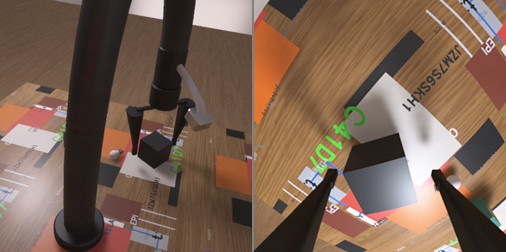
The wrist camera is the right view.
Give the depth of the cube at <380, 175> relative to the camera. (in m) It's 0.136m away.
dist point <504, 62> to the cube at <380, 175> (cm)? Roughly 19.9cm.
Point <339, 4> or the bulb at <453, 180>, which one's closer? Should be point <339, 4>.
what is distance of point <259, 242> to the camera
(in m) Around 1.451m.
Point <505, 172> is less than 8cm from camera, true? nope
